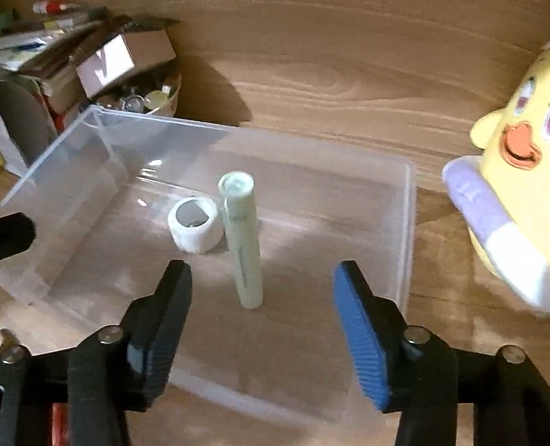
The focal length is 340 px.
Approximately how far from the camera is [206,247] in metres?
0.25

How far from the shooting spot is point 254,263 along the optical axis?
0.583 ft

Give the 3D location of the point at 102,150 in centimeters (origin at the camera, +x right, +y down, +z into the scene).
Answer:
(-15.2, -6.2, 26.8)

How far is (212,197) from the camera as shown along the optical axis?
0.934 ft

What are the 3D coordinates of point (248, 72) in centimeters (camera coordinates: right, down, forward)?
(-2.5, -14.4, 30.6)

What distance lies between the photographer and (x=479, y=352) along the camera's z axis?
0.631ft

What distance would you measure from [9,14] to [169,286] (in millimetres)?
481

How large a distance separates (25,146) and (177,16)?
7.90 inches

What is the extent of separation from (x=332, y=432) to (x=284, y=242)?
14.1 cm

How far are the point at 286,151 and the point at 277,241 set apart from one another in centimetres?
7.1

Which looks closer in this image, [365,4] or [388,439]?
[388,439]

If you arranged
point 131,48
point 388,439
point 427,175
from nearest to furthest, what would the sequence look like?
point 388,439 < point 131,48 < point 427,175

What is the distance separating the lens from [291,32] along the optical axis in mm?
262

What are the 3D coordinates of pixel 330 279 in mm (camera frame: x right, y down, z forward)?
(39, 40, 235)

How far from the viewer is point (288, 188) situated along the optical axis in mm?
249

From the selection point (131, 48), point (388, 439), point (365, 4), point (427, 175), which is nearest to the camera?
point (388, 439)

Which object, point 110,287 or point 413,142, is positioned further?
point 413,142

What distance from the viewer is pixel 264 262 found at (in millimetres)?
245

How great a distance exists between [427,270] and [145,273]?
20.9cm

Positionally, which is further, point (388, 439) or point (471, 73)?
point (471, 73)

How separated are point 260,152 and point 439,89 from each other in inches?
6.72

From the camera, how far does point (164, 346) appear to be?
8.2 cm

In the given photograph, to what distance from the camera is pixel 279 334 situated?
0.695 feet
